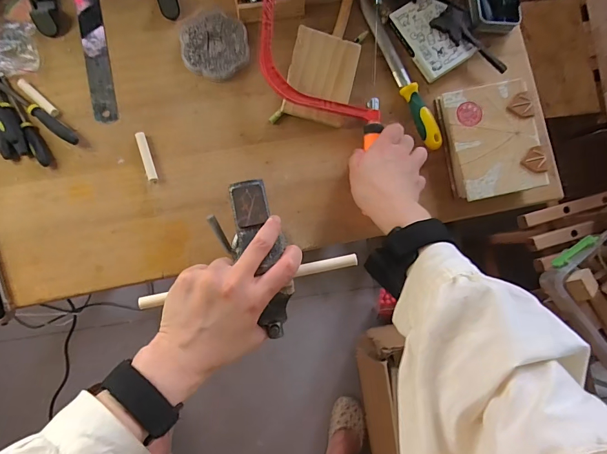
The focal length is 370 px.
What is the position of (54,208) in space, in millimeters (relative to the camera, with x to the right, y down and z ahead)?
(-270, -20, 401)

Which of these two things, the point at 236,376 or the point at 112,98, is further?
the point at 236,376

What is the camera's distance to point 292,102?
0.410m

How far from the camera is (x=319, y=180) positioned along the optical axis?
1.430ft

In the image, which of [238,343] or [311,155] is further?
[311,155]

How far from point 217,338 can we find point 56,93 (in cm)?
33.9

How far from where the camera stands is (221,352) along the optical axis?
300mm

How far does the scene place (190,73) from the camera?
1.409ft

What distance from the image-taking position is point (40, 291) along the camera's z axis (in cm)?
39.5

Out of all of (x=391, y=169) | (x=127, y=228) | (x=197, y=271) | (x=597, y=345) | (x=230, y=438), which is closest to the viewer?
(x=197, y=271)

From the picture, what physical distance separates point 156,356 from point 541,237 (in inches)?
27.39

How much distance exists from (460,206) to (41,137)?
1.596ft

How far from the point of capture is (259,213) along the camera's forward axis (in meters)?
0.352

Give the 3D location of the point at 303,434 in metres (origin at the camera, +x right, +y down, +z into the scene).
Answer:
(-0.001, 0.562, 1.001)

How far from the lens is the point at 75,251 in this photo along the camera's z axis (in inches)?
15.68

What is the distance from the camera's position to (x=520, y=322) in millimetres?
235

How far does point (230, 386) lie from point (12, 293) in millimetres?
742

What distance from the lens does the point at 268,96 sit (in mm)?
434

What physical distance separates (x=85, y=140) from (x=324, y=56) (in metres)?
0.284

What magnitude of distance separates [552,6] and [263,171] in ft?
3.081

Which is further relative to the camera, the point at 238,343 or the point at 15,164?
the point at 15,164

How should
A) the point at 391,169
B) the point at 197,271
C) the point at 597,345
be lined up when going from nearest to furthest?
the point at 197,271, the point at 391,169, the point at 597,345

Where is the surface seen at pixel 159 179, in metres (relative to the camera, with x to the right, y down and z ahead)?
(-0.163, -0.053, 0.417)
